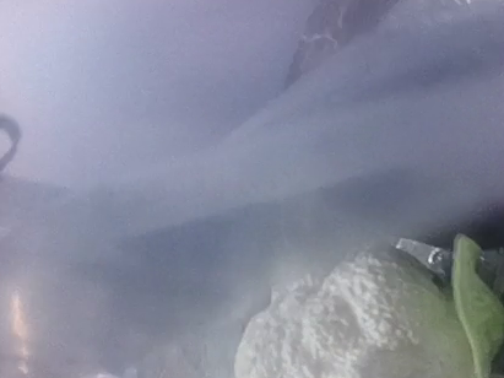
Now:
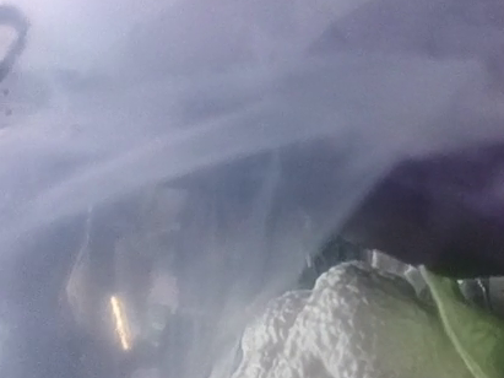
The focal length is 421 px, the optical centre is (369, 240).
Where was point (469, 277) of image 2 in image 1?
hidden
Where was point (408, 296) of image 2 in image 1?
moved
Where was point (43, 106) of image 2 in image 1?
[25, 211]
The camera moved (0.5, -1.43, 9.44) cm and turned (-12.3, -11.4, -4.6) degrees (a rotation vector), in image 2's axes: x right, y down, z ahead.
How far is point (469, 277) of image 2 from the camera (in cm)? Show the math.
Same point in image 1: hidden, so can't triangulate
Depth ≈ 10.6 cm
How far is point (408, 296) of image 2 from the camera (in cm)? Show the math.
Same point in image 1: it moved, so can't triangulate
Depth ≈ 10.3 cm
